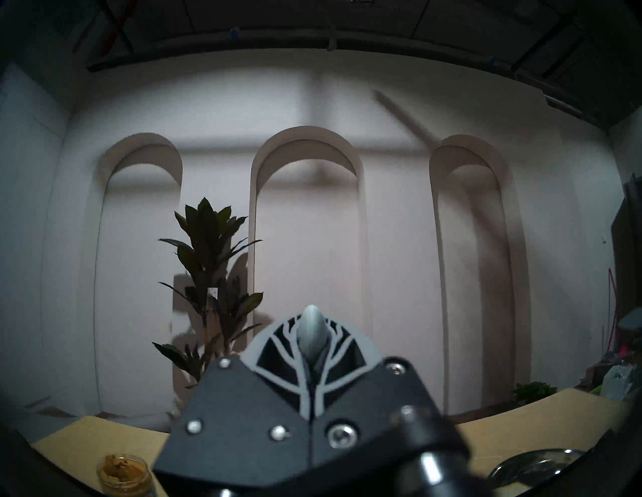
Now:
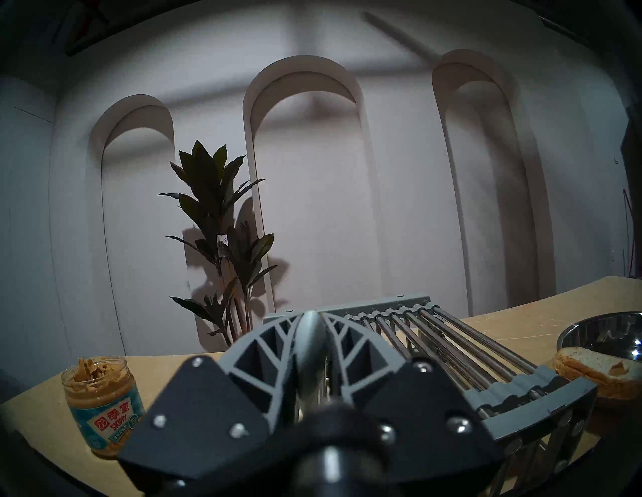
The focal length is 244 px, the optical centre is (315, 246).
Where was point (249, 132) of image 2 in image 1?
[254, 190]
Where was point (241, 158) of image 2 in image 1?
[243, 218]
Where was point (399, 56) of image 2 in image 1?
[402, 138]
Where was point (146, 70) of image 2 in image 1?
[164, 110]
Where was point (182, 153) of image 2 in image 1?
[187, 207]
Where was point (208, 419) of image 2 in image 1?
on the gripper
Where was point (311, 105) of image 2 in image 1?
[315, 171]
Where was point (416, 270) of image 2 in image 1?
[396, 342]
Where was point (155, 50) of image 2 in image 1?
[176, 92]
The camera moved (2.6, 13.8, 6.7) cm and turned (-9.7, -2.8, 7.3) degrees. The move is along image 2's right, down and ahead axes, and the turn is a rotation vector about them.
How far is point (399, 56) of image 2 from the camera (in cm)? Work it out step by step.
Same point in image 1: (402, 138)
Lens distortion: too large to triangulate
Depth by eye ~ 151.5 cm
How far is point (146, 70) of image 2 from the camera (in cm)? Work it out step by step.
Same point in image 1: (164, 110)
Lens distortion: too large to triangulate
Depth by eye ~ 151.8 cm
